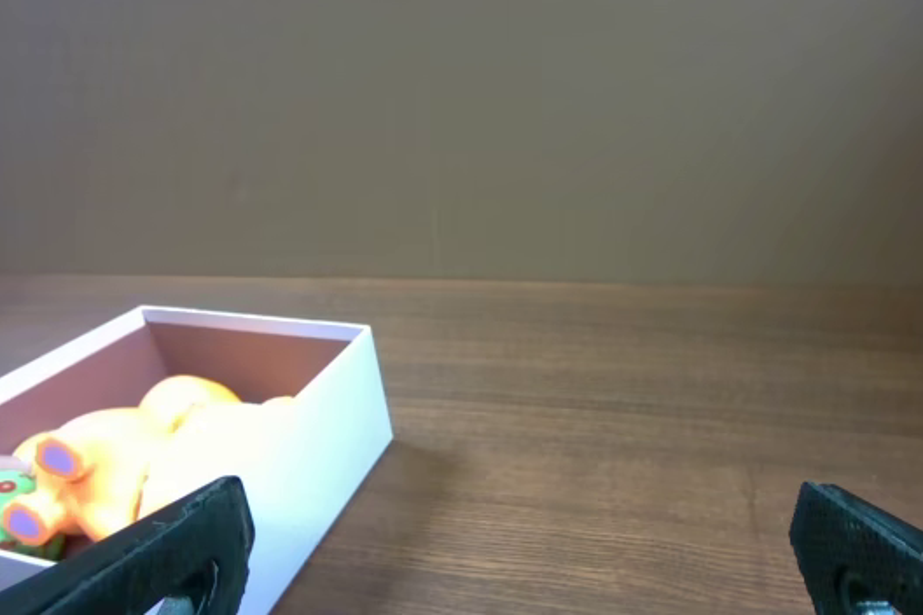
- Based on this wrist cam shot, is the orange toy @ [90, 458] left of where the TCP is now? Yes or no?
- yes
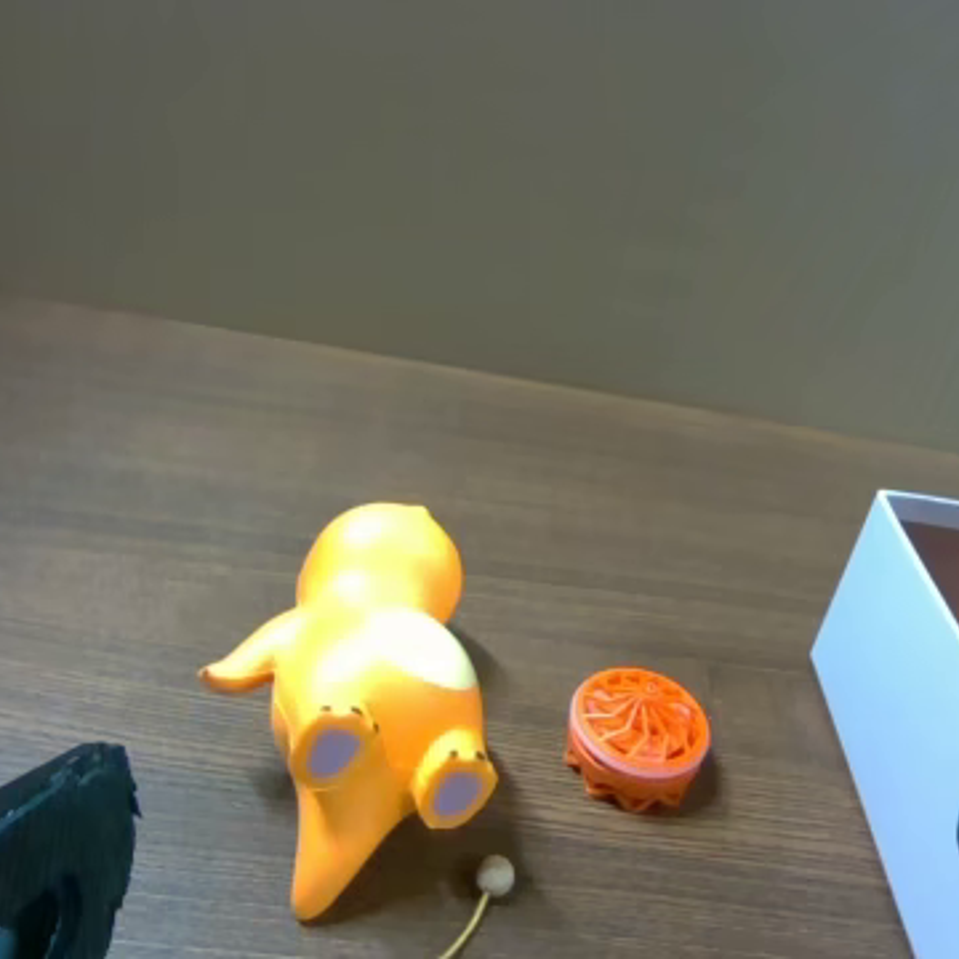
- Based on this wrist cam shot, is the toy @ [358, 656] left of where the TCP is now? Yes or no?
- yes
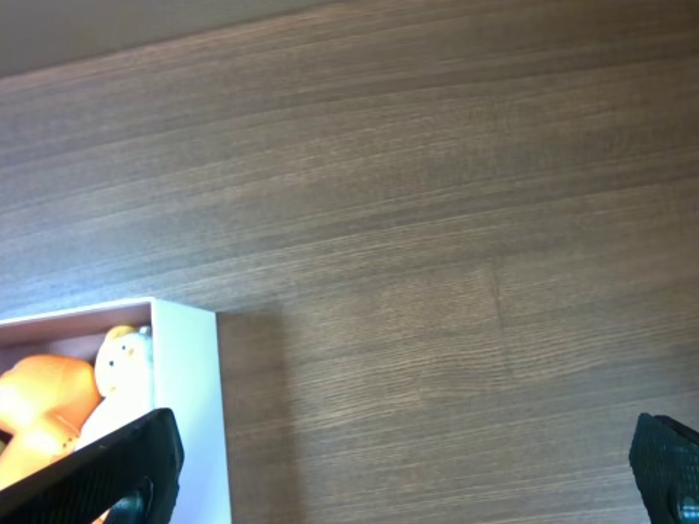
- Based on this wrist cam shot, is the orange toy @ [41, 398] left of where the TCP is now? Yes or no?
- yes
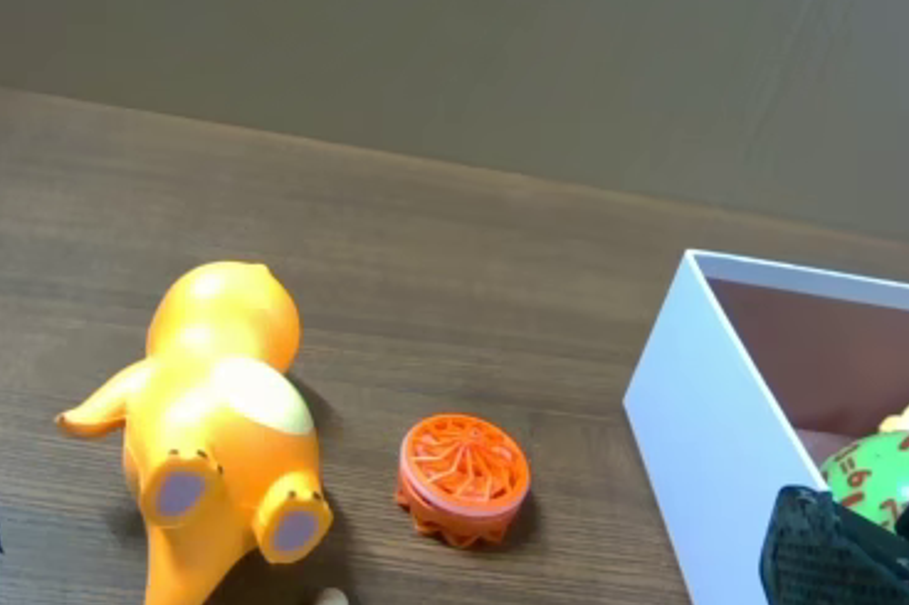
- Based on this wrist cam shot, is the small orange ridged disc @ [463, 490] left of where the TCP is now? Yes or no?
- no
